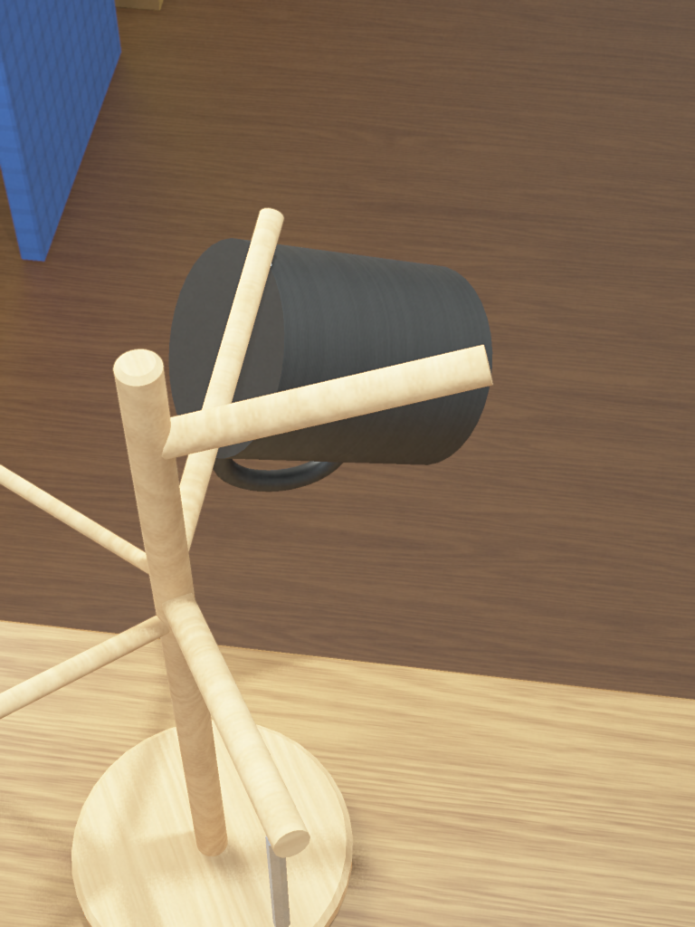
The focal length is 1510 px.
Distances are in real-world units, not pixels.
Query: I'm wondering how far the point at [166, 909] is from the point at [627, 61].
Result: ~1.906 metres
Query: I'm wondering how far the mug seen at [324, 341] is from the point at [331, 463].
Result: ~0.117 metres
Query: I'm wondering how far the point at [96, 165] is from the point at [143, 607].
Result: ~0.764 metres
